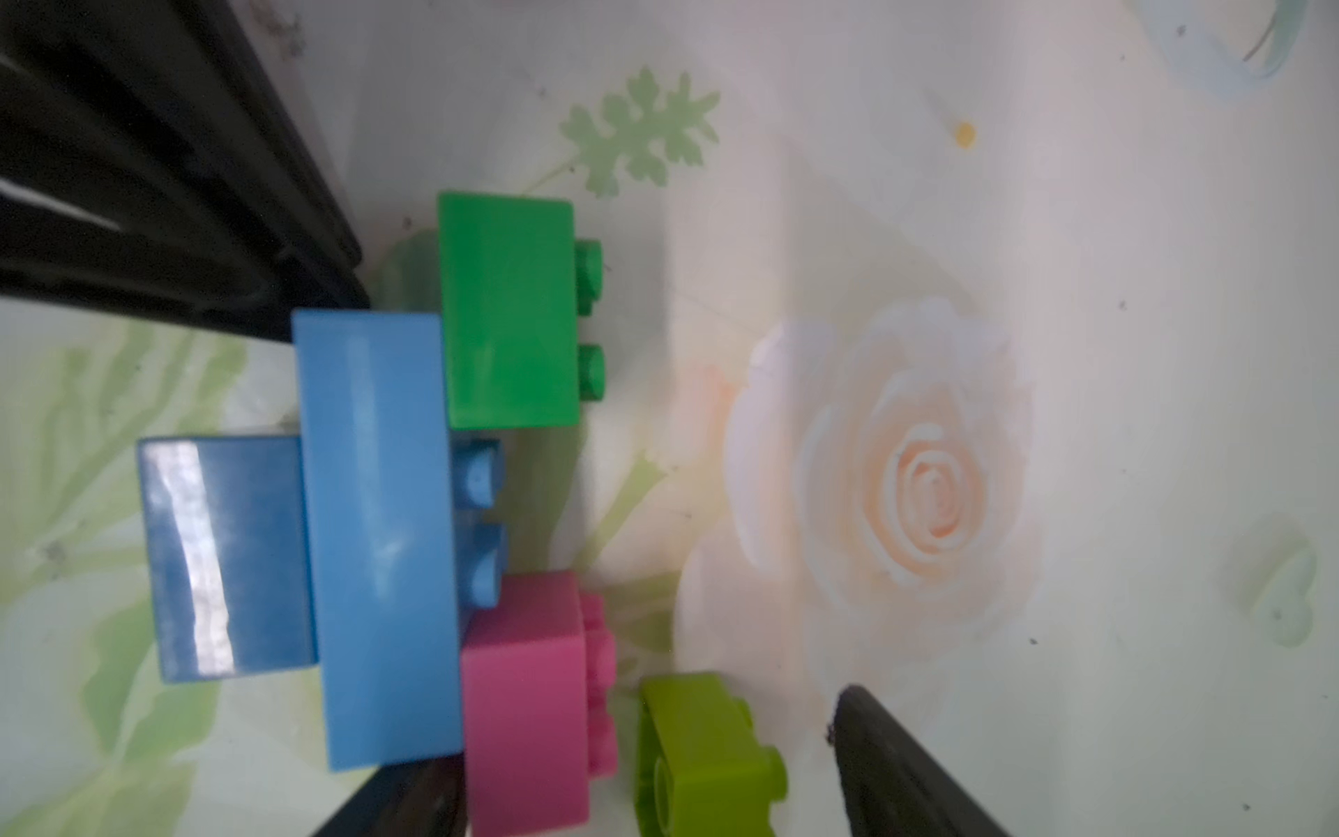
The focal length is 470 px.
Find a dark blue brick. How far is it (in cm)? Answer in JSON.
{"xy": [224, 557], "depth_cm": 7.0}
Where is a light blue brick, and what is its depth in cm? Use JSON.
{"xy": [376, 536], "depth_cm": 7.1}
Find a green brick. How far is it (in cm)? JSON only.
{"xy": [508, 312], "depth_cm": 7.3}
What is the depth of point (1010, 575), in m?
0.14
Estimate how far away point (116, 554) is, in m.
0.09
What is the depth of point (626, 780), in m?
0.12
